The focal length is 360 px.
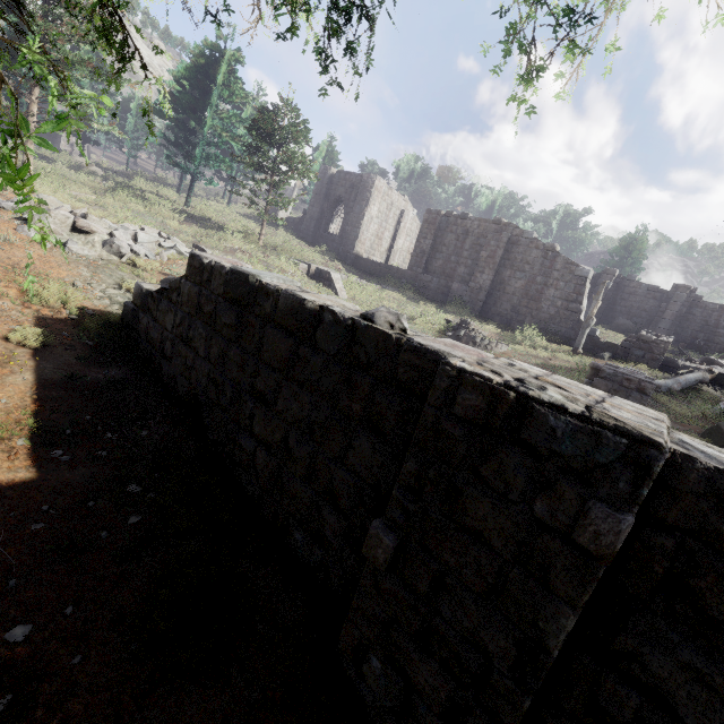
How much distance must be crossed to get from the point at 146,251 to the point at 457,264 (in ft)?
60.3

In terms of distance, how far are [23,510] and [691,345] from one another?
32.2 metres

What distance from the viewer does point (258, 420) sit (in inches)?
174

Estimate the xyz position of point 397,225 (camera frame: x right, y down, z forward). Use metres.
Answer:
(3.11, -11.91, 31.64)

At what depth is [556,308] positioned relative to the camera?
802 inches

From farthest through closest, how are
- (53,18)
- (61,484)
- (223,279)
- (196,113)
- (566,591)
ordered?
1. (196,113)
2. (53,18)
3. (223,279)
4. (61,484)
5. (566,591)

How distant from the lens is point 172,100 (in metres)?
23.4

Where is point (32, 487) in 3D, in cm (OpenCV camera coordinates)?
(-336, 127, 369)

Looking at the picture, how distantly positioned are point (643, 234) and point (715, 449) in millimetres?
47940

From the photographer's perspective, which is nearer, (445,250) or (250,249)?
(250,249)

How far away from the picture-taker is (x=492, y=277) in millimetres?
22203

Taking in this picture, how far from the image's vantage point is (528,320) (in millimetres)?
21234

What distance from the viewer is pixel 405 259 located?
35094 mm

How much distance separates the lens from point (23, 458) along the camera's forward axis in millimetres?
3973

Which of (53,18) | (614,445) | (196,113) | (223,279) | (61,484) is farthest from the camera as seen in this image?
(196,113)

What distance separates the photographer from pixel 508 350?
16.6 m

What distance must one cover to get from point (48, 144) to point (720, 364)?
24.2 meters

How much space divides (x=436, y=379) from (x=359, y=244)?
90.1 feet

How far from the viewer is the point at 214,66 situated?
23.6 metres

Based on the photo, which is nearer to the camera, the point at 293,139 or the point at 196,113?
the point at 293,139

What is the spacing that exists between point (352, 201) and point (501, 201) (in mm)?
41671

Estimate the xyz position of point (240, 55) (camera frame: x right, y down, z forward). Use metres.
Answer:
(-8.02, -20.18, 23.88)
